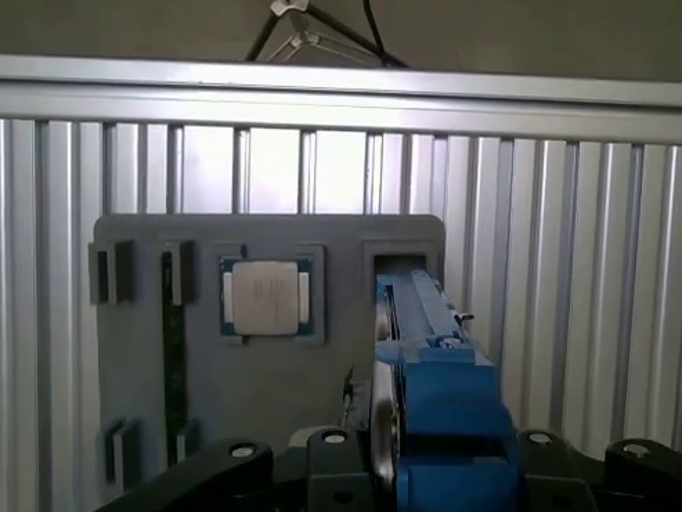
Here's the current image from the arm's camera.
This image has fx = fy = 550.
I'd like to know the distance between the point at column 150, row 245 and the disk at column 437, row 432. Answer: 256 mm
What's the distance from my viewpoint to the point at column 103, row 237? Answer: 327 mm
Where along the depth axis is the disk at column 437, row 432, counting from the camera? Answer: 106 mm
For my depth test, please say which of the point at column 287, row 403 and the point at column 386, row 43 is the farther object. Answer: the point at column 386, row 43
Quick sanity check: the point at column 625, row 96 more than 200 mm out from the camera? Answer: yes
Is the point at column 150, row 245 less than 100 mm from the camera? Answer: no
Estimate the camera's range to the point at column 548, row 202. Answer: 328 mm
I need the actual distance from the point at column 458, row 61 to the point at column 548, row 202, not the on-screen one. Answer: 873 mm
